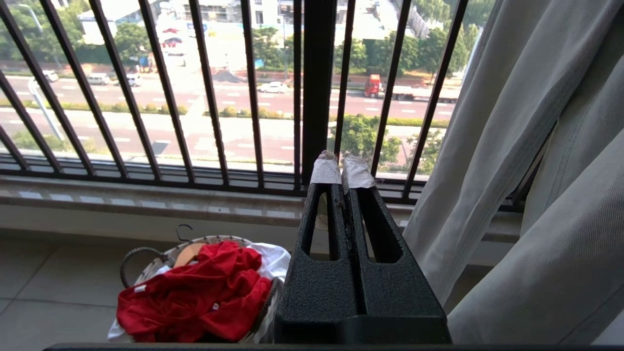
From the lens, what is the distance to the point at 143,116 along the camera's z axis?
3.551ft

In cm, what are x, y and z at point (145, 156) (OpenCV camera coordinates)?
(-63.6, -7.3, 121.5)

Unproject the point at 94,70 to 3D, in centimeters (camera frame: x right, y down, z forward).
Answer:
(-67.2, -32.4, 97.8)

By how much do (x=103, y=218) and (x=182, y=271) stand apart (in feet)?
2.647

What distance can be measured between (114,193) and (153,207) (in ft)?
0.640

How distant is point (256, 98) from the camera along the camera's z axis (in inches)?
39.21

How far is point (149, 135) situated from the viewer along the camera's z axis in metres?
1.134

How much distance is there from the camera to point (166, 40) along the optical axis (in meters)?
0.899

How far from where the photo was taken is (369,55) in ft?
2.810

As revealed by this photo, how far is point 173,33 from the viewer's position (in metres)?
0.883

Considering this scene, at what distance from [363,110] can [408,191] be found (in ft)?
1.105

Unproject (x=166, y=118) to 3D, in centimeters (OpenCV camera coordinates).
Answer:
(-49.6, -19.4, 108.4)

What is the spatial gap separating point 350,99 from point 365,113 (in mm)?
68

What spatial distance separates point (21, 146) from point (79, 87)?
45.6cm

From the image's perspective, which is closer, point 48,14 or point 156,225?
point 48,14

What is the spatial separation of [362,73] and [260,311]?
0.663 meters

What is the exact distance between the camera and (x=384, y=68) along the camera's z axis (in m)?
0.876

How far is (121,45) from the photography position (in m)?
0.922

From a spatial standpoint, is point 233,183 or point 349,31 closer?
point 349,31

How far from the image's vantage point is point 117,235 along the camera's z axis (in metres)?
1.329
